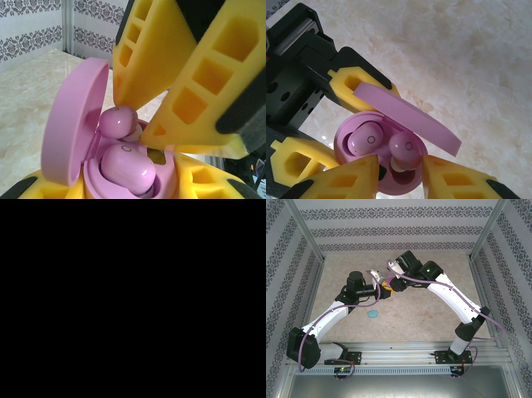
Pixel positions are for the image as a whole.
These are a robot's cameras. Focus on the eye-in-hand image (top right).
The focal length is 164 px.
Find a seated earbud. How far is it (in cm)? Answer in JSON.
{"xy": [363, 141], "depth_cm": 8.8}
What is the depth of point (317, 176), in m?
0.067
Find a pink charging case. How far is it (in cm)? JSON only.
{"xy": [343, 133], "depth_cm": 9.4}
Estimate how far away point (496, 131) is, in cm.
36.7
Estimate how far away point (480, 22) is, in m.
0.421
